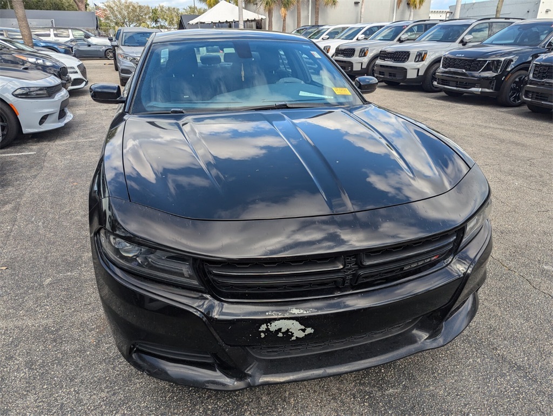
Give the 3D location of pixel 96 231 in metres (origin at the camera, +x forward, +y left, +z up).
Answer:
(1.63, 0.72, -0.09)

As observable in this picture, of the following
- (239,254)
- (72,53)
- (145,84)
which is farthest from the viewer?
(72,53)

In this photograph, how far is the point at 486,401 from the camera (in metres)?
1.80

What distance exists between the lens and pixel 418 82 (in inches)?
415

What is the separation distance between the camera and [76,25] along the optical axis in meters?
39.7

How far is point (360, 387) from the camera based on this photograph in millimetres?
1889

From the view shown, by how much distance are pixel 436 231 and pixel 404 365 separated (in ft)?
2.70

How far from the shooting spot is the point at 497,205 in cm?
387

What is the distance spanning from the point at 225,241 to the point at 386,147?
1064mm

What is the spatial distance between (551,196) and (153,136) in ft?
12.8

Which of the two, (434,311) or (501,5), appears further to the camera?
(501,5)

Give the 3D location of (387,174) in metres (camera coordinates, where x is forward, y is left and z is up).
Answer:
(1.78, -0.49, 0.15)

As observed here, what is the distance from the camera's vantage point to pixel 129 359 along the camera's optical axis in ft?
5.26

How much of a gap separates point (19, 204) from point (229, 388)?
3422 mm

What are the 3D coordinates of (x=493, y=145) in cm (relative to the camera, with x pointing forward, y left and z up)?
(584, -312, 90)

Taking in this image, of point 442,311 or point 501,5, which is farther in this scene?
point 501,5

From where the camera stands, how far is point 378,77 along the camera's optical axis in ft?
38.5

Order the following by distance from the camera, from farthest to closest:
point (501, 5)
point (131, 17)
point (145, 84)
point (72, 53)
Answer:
point (131, 17), point (501, 5), point (72, 53), point (145, 84)

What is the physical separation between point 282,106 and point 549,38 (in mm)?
8474

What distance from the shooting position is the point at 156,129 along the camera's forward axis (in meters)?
2.19

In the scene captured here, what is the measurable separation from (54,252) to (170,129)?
5.14ft

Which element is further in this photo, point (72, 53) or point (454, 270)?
point (72, 53)

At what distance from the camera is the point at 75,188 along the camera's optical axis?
4.34 metres
